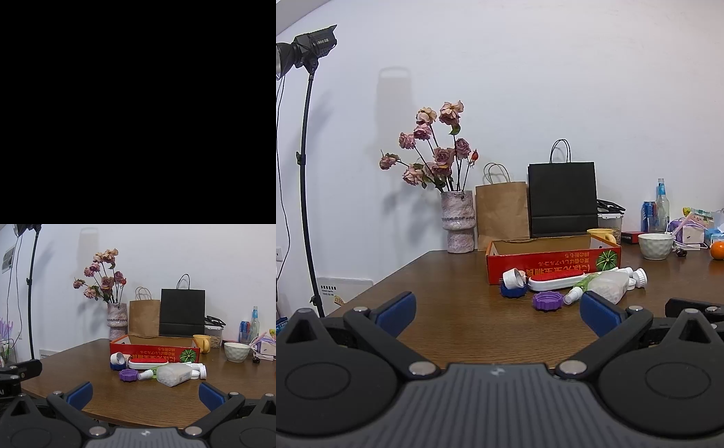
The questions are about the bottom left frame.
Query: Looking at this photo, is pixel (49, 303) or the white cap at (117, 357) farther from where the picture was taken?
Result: pixel (49, 303)
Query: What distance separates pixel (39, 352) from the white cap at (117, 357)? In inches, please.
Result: around 51.9 in
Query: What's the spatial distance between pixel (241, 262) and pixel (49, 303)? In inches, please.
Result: around 60.9 in
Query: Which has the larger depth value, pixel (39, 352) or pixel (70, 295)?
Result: pixel (39, 352)
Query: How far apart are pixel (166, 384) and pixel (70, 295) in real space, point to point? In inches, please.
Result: around 44.3 in
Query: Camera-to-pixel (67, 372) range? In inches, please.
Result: around 19.4 in
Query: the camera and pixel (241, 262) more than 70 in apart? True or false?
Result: false
